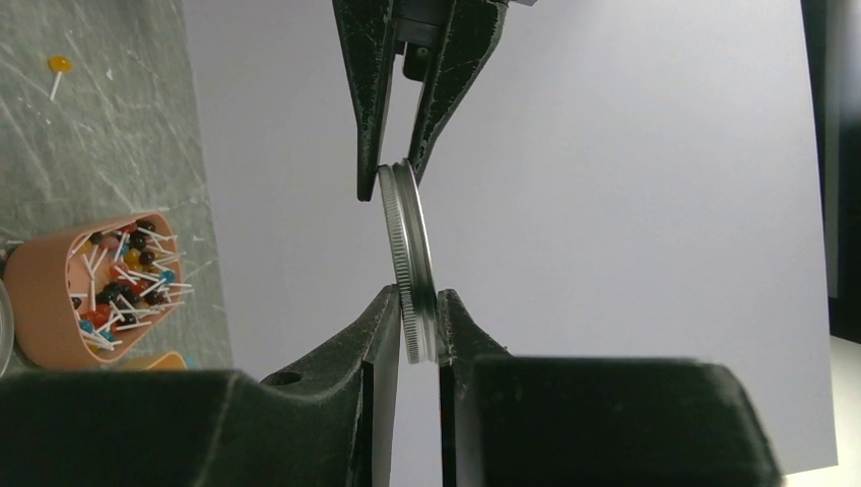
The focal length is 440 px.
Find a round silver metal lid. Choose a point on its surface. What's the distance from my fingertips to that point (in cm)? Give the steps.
Where the fingertips would meet: at (421, 296), depth ~ 14.9 cm
Round silver metal lid: at (402, 205), depth ~ 14.9 cm
Ahead = object depth - fingertip depth = 14.9 - 14.9 = 0.0 cm
Right of the fingertips ~ -0.6 cm
Down from the fingertips ~ -3.1 cm
Straight-line distance = sqrt(ahead**2 + right**2 + down**2) = sqrt(0.0**2 + (-0.6)**2 + (-3.1)**2) = 3.2 cm
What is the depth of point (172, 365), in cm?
44.0
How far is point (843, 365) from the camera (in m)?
1.082
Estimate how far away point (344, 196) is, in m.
0.787
